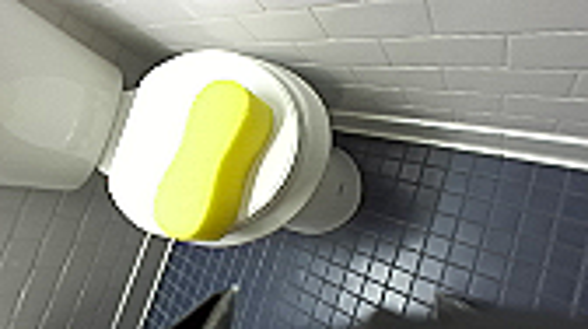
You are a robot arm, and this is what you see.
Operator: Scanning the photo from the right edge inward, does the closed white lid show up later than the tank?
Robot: no
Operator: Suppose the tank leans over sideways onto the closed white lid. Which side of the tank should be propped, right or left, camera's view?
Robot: right
